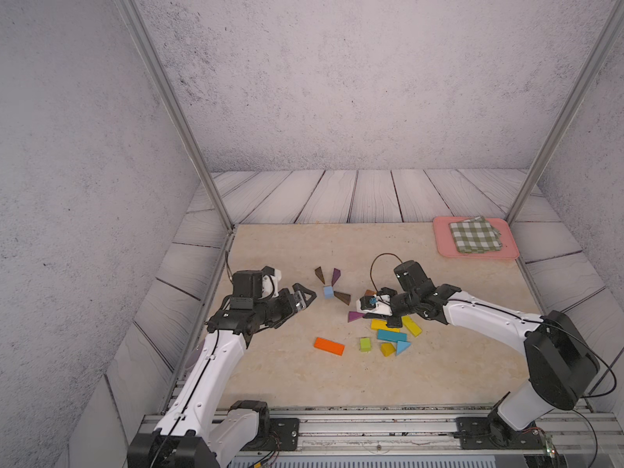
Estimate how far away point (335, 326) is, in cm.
94.1
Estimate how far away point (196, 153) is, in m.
1.00
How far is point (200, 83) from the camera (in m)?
0.85
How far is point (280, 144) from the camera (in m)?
1.00
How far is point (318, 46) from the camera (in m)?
0.79
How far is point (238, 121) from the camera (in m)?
0.94
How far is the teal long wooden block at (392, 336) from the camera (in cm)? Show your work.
True size ≈ 10.1 cm
Edges: (376, 334), (408, 337)
Apparent size = √((408 − 376)² + (337 − 334)²) = 32 px
Focal length ≈ 290 px
Distance from the camera = focal length × true size / apparent size = 290 × 10.1 / 32 = 91.5 cm
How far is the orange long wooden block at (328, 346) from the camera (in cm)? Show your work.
True size ≈ 9.2 cm
Edges: (314, 342), (343, 350)
Apparent size = √((343 − 314)² + (350 − 342)²) = 30 px
Distance from the camera = focal length × true size / apparent size = 290 × 9.2 / 30 = 88.9 cm
